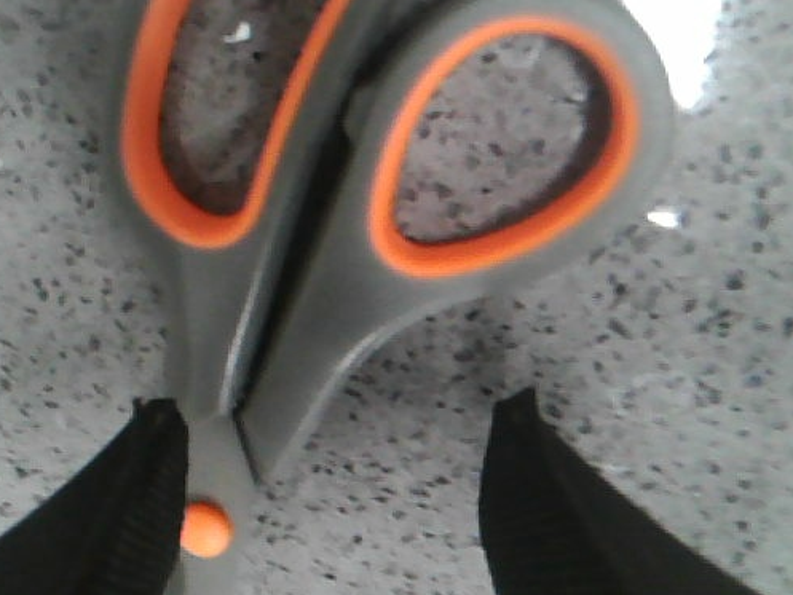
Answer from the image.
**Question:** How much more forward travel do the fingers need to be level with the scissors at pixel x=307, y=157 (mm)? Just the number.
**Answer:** 11

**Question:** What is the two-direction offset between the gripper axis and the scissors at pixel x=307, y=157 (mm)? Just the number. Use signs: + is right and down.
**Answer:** -4, -43

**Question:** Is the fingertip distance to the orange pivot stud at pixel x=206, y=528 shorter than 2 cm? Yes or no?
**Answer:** No.

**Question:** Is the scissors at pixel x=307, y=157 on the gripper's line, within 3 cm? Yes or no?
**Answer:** No.

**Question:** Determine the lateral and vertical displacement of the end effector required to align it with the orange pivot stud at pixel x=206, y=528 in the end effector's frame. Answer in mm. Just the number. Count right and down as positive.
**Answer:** -22, 22

